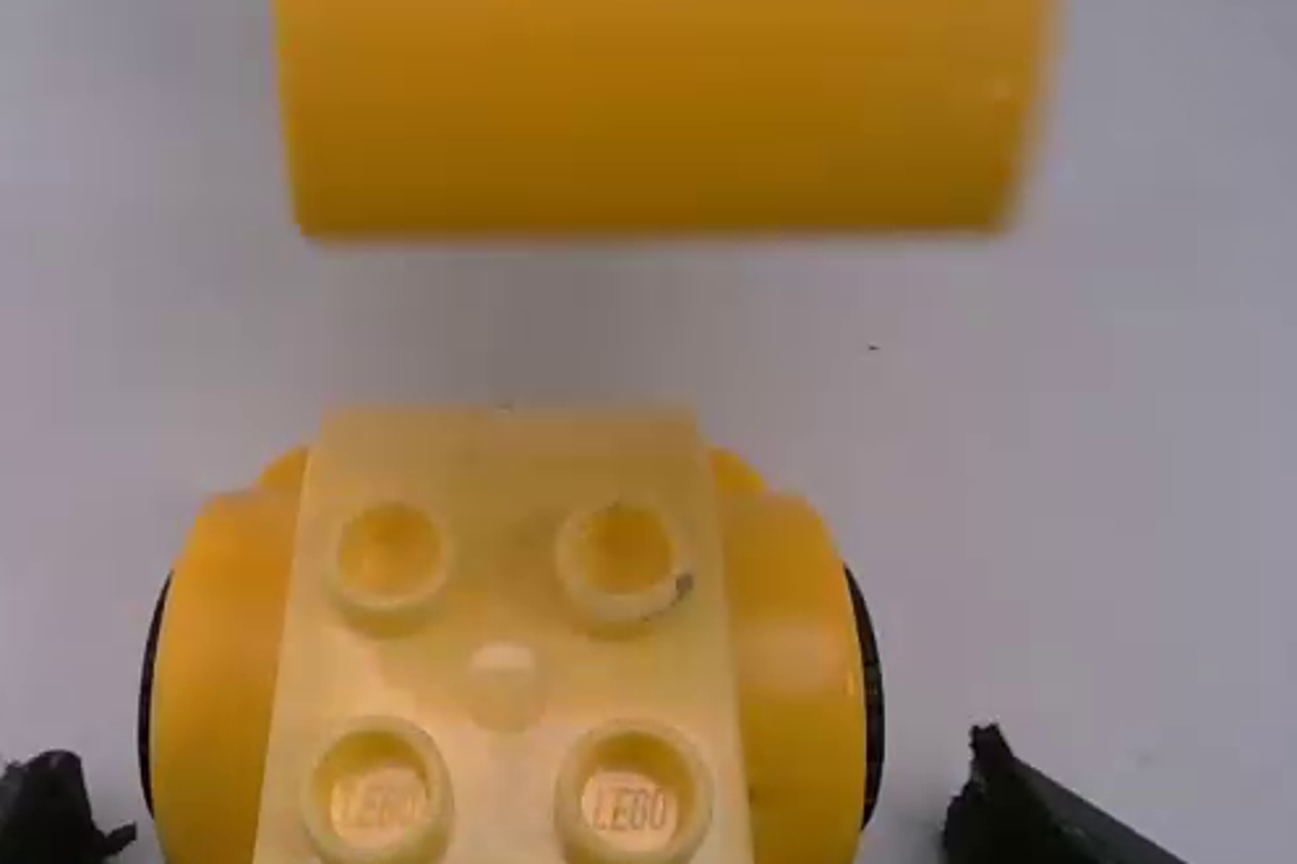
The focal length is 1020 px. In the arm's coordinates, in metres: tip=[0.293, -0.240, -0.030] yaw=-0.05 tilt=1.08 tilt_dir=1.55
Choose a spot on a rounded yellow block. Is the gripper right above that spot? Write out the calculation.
Rounded yellow block: pixel (583, 22)
Going straight down, the gripper lands at: (515, 813)
Offset right in the image ≈ 0.007 m
Offset up in the image ≈ 0.017 m
Image right, in the arm's axes = (cos(yaw), sin(yaw)) = (cos(-0.05), sin(-0.05)) = (0.999, -0.050)
Image up, in the arm's axes = (-sin(yaw), cos(yaw)) = (0.050, 0.999)
Move = offset right × image right + offset up × image up = 0.007 × (0.999, -0.050) + 0.017 × (0.050, 0.999) = (0.008, 0.017) m
New position = tip + move = (0.293, -0.240) + (0.008, 0.017) = (0.301, -0.223) m
Distance to move = √(0.008² + 0.017²) = 0.019 m
Lined up (within 0.02 m)? 0.019 < 0.02, so yes
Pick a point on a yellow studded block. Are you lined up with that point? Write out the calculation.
Yellow studded block: pixel (507, 758)
Going straight down, the gripper lands at: (515, 813)
Offset right in the image ≈ 0.001 m
Offset up in the image ≈ -0.004 m
Image right, in the arm's axes = (cos(yaw), sin(yaw)) = (cos(-0.05), sin(-0.05)) = (0.999, -0.050)
Image up, in the arm's axes = (-sin(yaw), cos(yaw)) = (0.050, 0.999)
Move = offset right × image right + offset up × image up = 0.001 × (0.999, -0.050) + (-0.004) × (0.050, 0.999) = (0.001, -0.004) m
New position = tip + move = (0.293, -0.240) + (0.001, -0.004) = (0.294, -0.244) m
Distance to move = √(0.001² + (-0.004)²) = 0.004 m
Lined up (within 0.02 m)? 0.004 < 0.02, so yes
